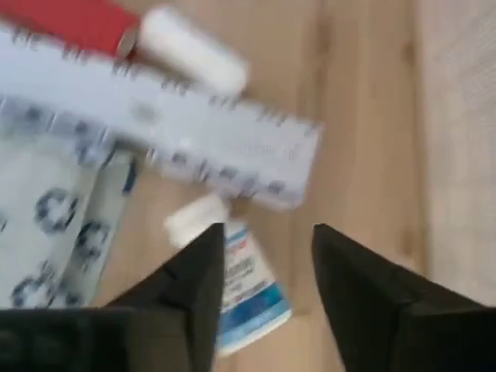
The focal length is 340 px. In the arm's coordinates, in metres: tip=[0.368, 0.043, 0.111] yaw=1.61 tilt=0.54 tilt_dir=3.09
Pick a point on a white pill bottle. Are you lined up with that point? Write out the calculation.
White pill bottle: pixel (248, 291)
Spot straight below the gripper: (255, 244)
Gap right in the image ≈ -0.004 m
Gap up in the image ≈ -0.026 m
Image right, in the arm's axes = (cos(yaw), sin(yaw)) = (cos(1.61), sin(1.61)) = (-0.039, 0.999)
Image up, in the arm's axes = (-sin(yaw), cos(yaw)) = (-0.999, -0.039)
Move = gap right * image right + gap up * image up = -0.004 * (-0.039, 0.999) + (-0.026) * (-0.999, -0.039) = (0.026, -0.003) m
Goal = tip + move = (0.368, 0.043) + (0.026, -0.003) = (0.394, 0.040) m
Length of the move = sqrt(0.026^2 + (-0.003)^2) = 0.026 m
Lined up (within 0.02 m)? 0.026 >= 0.02, so no
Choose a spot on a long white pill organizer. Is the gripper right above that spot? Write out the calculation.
Long white pill organizer: pixel (144, 114)
Spot straight below the gripper: (255, 244)
Gap right in the image ≈ -0.067 m
Gap up in the image ≈ 0.078 m
Image right, in the arm's axes = (cos(yaw), sin(yaw)) = (cos(1.61), sin(1.61)) = (-0.039, 0.999)
Image up, in the arm's axes = (-sin(yaw), cos(yaw)) = (-0.999, -0.039)
Move = gap right * image right + gap up * image up = -0.067 * (-0.039, 0.999) + 0.078 * (-0.999, -0.039) = (-0.075, -0.070) m
Goal = tip + move = (0.368, 0.043) + (-0.075, -0.070) = (0.293, -0.027) m
Length of the move = sqrt((-0.075)^2 + (-0.070)^2) = 0.103 m
Lined up (within 0.02 m)? 0.103 >= 0.02, so no
